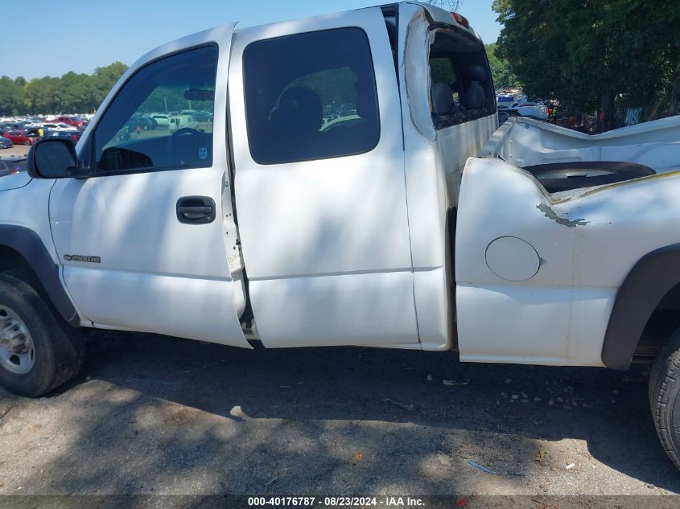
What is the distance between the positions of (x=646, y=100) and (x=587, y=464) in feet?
54.3

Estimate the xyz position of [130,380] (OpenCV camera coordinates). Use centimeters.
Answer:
(-147, 89, 426)

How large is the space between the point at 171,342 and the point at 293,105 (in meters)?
2.59

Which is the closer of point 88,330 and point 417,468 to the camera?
point 417,468

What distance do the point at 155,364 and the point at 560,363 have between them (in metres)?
2.95

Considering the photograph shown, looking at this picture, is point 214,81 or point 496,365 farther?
point 496,365

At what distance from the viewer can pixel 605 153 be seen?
4.52m

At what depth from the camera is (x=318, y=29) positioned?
3.02 metres

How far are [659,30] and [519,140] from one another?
8.93 meters

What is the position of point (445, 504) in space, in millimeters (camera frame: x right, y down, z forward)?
(487, 1157, 2795)

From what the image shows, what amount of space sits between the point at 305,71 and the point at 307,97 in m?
0.13

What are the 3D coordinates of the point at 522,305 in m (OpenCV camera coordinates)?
(0.82, 0.23, 2.71)

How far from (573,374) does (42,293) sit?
3445 millimetres

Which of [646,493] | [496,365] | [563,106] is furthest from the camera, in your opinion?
[563,106]

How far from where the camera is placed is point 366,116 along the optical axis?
2.92m

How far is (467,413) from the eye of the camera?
11.6 feet

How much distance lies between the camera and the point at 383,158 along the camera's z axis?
2.83 metres

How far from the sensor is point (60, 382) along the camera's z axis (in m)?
4.01

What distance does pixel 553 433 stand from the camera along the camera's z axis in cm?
331

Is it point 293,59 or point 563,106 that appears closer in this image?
point 293,59

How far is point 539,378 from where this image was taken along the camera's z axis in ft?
12.8

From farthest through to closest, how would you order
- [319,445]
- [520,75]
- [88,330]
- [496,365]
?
1. [520,75]
2. [88,330]
3. [496,365]
4. [319,445]

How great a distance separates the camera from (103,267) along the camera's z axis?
3459 millimetres
